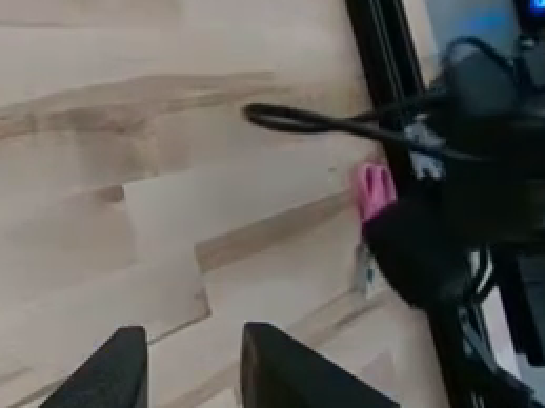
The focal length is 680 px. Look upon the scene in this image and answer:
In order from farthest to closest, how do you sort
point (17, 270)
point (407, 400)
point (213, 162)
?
point (407, 400) > point (213, 162) > point (17, 270)

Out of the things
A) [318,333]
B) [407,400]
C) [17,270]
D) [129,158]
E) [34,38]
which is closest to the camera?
[17,270]

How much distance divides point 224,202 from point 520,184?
0.563 feet

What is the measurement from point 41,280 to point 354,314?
11.35 inches

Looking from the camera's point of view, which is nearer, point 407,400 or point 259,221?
point 259,221

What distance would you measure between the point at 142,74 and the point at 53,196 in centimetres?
10.9

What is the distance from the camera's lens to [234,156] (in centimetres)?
45.5

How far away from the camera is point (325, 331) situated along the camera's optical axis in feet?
1.630

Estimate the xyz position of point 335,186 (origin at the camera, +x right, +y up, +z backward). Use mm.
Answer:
(46, 13, -553)

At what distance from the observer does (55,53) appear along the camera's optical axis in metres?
0.346

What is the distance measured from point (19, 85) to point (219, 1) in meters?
0.197

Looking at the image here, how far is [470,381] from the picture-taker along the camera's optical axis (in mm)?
627

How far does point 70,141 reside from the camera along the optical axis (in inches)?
13.42

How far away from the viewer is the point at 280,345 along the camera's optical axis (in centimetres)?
9.8

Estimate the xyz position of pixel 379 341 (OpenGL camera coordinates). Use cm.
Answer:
(8.1, -10.9, -55.7)

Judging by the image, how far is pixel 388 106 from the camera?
0.620m

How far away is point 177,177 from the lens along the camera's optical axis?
0.404 m

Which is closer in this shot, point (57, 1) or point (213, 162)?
point (57, 1)

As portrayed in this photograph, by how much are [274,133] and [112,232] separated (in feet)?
0.599

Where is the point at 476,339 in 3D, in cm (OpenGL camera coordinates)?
(17.3, -11.9, -63.5)

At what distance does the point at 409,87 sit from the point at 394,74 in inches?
1.10

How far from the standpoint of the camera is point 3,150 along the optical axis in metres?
0.305
